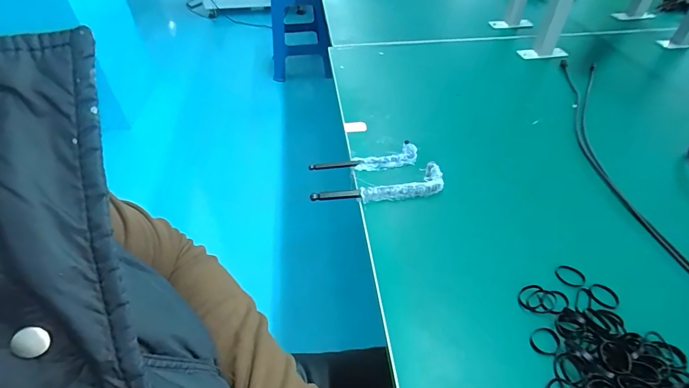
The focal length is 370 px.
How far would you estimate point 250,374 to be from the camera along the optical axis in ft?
0.859

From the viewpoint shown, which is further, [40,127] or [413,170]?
[413,170]

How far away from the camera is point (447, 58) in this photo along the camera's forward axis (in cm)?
78.3

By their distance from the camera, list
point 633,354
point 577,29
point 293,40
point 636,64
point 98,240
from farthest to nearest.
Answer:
point 293,40 → point 577,29 → point 636,64 → point 633,354 → point 98,240

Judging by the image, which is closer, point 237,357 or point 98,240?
point 98,240

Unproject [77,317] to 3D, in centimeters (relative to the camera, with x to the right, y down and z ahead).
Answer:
(-8.0, 3.7, 11.0)

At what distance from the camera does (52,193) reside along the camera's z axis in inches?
4.40

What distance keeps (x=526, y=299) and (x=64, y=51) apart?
40.4cm

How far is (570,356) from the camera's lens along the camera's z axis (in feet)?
1.062

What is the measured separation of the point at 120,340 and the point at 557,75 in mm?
823

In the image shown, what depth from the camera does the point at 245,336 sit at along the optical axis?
28.5 cm

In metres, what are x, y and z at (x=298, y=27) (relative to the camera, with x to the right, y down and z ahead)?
(-0.288, -1.046, 2.297)

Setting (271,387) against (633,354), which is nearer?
(271,387)

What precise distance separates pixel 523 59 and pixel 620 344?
24.34 inches

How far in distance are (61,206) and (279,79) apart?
2056 mm

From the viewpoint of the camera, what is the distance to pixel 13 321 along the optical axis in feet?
0.387

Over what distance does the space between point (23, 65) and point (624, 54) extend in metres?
0.973

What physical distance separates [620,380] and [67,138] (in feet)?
1.278

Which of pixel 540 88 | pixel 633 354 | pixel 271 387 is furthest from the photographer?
pixel 540 88

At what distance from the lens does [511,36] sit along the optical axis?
2.745 ft

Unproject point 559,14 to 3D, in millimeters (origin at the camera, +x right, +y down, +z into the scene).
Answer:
(441, -368, 751)

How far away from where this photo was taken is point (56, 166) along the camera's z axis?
115 mm

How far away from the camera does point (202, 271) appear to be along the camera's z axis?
0.320 m
